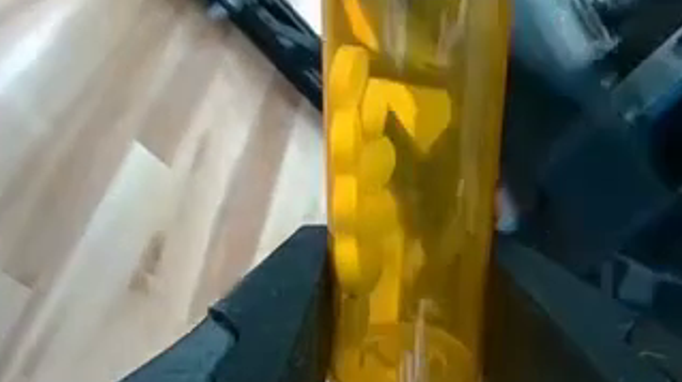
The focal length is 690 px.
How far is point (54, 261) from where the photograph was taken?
41.5 cm

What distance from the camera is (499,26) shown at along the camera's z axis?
9.0 cm

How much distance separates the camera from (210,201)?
0.540 meters

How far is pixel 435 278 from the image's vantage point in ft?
0.330

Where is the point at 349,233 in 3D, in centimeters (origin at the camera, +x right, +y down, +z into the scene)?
(0.1, 0.6, 10.0)

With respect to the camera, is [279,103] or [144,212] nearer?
[144,212]

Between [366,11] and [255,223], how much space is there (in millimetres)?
490

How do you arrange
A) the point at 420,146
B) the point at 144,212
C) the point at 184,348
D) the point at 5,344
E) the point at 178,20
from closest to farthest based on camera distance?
the point at 184,348 → the point at 420,146 → the point at 5,344 → the point at 144,212 → the point at 178,20

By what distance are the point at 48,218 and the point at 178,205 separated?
0.107 meters

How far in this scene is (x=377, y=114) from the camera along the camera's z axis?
3.67 inches

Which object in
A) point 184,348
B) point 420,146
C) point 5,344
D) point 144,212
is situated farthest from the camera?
point 144,212

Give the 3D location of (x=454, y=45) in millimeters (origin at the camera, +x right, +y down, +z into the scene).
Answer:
(15, -19, 89)

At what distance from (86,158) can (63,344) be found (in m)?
0.126

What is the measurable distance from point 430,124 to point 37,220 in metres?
0.377

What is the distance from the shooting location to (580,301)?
0.079 meters

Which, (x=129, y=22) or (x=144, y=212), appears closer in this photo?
(x=144, y=212)

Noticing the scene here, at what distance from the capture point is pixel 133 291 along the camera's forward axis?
1.480 feet

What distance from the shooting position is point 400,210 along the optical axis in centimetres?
9.8

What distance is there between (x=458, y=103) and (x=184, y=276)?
42.2 cm

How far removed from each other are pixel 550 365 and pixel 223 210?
19.12 inches

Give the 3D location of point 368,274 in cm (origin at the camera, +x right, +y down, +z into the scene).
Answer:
(0.4, 1.2, 10.1)

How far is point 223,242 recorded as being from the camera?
53.2 centimetres

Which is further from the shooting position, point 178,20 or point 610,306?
point 178,20
